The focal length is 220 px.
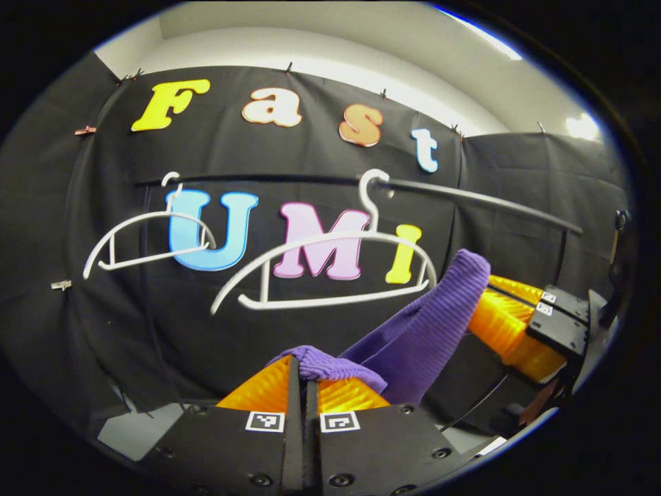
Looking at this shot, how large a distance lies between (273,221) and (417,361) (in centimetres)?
69.3

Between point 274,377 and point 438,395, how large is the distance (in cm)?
130.3

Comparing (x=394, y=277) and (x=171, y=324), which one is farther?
(x=394, y=277)

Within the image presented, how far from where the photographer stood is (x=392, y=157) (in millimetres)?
886

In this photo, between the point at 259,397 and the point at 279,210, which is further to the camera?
the point at 279,210

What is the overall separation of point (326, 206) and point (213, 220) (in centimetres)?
41.1

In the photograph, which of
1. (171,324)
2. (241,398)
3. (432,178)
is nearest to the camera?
(241,398)

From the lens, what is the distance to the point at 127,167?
496 mm

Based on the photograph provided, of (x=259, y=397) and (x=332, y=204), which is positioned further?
(x=332, y=204)

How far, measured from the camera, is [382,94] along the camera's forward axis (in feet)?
2.673

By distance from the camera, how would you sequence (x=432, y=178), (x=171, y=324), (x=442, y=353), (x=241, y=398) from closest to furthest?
(x=241, y=398) → (x=442, y=353) → (x=171, y=324) → (x=432, y=178)

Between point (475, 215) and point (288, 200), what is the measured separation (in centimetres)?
95.4

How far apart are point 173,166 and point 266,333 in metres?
0.816

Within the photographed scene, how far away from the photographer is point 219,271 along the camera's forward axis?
70.6 cm

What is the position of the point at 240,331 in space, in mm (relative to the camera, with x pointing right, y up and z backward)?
(-347, -379, -760)

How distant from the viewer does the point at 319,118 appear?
29.23 inches

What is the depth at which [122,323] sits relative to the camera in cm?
58.2

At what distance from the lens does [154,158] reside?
54.0 centimetres

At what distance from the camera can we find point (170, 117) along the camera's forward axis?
0.519 meters

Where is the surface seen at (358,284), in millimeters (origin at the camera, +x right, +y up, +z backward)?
(124, -181, -940)

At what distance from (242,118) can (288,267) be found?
67.3cm

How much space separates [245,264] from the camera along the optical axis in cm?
73.7

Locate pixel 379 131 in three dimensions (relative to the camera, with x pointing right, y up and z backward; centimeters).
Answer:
(23.4, 58.5, -84.5)
